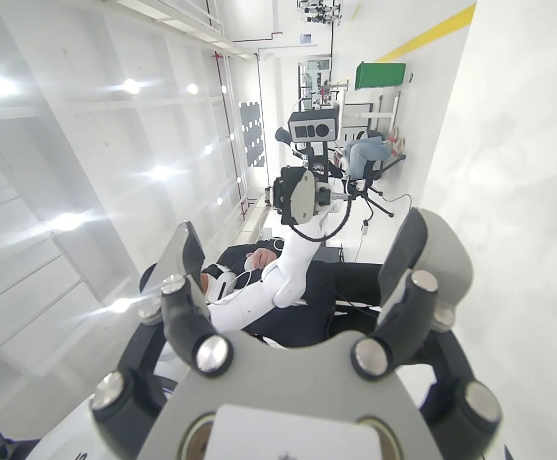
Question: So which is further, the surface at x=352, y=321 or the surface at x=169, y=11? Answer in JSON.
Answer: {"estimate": "surface at x=169, y=11"}

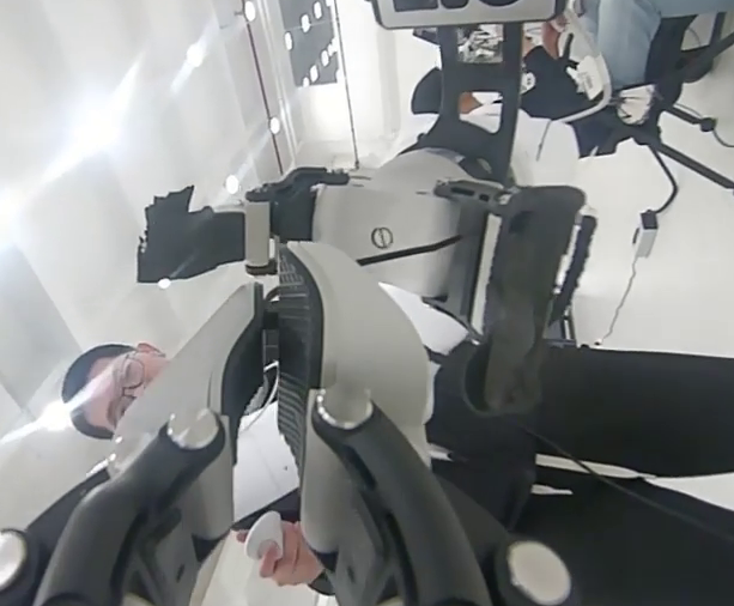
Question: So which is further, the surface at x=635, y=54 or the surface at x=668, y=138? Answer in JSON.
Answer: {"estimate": "surface at x=668, y=138"}

